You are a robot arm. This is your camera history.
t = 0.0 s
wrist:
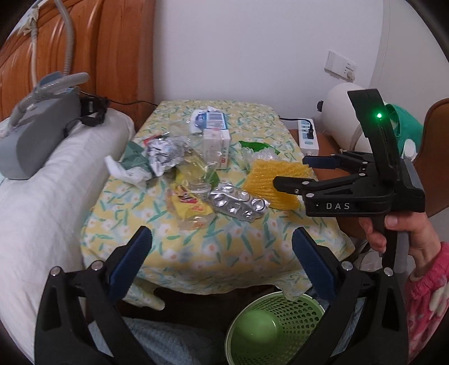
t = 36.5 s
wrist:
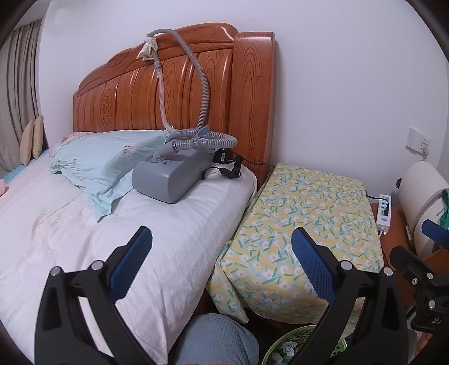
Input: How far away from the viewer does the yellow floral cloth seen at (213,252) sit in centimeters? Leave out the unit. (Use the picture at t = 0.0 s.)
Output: 19.3
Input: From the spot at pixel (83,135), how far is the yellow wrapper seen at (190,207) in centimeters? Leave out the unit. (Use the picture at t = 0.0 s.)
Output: 27.3
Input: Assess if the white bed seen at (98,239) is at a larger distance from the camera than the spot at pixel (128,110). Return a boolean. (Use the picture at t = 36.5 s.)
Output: false
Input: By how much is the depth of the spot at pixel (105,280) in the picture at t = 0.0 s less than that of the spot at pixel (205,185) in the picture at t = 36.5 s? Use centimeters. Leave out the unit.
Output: 40.3
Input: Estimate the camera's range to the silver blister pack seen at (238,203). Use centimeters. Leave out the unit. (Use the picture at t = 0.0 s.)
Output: 20.3
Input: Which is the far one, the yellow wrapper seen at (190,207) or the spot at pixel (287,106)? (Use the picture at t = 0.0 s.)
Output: spot at pixel (287,106)
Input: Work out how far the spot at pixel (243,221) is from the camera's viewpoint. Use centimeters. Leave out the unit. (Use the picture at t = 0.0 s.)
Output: 22.7
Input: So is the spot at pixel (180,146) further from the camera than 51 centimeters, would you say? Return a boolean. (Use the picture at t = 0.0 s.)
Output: false
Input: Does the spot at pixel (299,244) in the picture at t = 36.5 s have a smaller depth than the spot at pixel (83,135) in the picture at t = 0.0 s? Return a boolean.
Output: true
